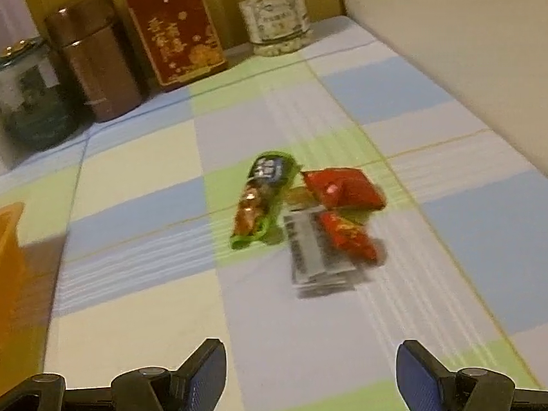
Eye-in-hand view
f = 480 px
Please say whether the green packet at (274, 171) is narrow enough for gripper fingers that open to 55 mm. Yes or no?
yes
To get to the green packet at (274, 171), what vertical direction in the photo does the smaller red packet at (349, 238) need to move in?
up
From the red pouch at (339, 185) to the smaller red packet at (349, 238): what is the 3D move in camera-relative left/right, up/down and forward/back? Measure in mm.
right 6 mm, down 41 mm, back 31 mm
